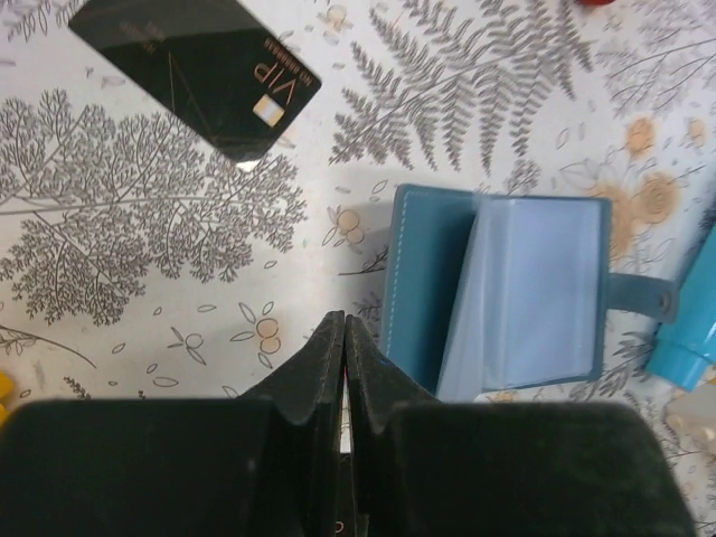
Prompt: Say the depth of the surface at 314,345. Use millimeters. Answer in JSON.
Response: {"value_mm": 111}

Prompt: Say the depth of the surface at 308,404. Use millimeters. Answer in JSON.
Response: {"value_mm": 74}

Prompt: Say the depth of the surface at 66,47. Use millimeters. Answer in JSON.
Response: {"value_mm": 163}

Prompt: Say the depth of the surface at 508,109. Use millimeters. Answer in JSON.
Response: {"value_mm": 222}

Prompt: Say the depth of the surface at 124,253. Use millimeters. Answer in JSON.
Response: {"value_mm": 176}

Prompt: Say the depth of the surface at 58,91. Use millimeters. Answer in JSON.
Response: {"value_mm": 164}

